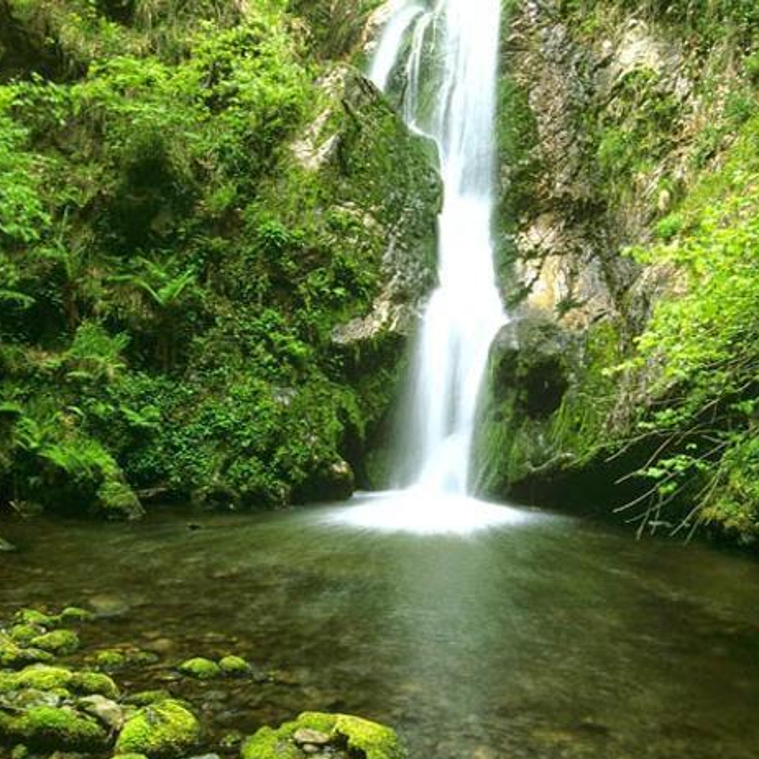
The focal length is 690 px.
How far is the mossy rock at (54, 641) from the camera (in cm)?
488.7
